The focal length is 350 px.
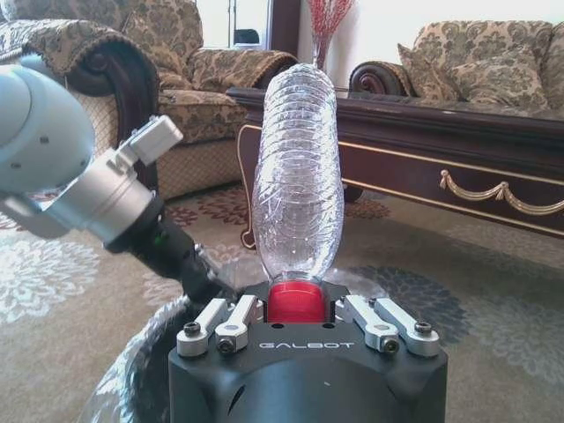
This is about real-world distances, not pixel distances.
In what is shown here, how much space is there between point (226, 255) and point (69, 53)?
75.0 cm

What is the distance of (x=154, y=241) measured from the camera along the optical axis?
12.44 inches

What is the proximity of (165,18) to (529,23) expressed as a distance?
6.695ft

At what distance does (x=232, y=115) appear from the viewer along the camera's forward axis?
149.9 cm

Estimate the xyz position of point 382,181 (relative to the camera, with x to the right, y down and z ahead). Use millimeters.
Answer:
(250, -75, 826)

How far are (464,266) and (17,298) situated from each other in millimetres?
1311

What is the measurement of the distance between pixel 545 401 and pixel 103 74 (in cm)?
140.9

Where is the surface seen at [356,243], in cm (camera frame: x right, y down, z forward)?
(28.8, 11.1, 126.4)

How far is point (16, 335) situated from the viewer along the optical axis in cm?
73.3

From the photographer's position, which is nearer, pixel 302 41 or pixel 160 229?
pixel 160 229

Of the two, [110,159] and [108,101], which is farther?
[108,101]

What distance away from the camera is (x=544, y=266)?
1.182m

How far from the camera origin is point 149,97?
1.227 meters

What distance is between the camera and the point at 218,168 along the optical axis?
1.626 meters

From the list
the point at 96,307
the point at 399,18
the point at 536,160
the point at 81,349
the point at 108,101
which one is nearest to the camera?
the point at 536,160

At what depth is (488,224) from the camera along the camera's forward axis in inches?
60.31

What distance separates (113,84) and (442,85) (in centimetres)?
170.4

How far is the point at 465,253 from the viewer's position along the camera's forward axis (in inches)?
49.17

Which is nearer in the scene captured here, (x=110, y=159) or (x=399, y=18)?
(x=110, y=159)

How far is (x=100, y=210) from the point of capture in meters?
0.282

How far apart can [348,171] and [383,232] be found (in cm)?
58.8

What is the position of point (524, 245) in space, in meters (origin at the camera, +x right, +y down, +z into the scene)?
(0.970, 0.126, 1.341)

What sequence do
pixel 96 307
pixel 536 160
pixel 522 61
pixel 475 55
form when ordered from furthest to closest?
pixel 475 55
pixel 522 61
pixel 96 307
pixel 536 160
